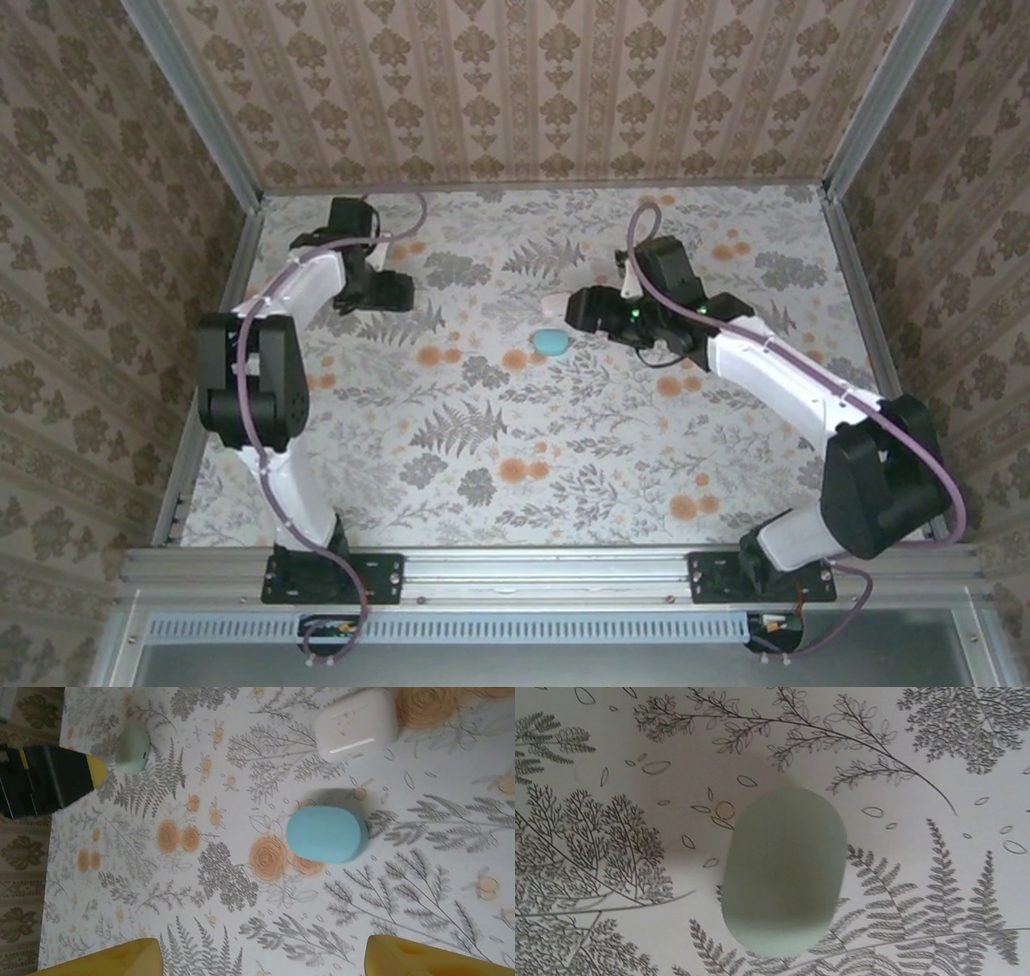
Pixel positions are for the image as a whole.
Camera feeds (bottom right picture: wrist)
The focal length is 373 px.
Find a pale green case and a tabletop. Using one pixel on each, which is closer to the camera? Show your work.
Pale green case: at (785, 872), depth: about 12.6 cm
Tabletop: at (999, 765), depth: about 14.7 cm
Depths: 12.6 < 14.7
Answer: pale green case
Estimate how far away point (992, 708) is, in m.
0.145
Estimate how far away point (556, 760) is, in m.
0.146
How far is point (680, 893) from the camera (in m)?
0.151
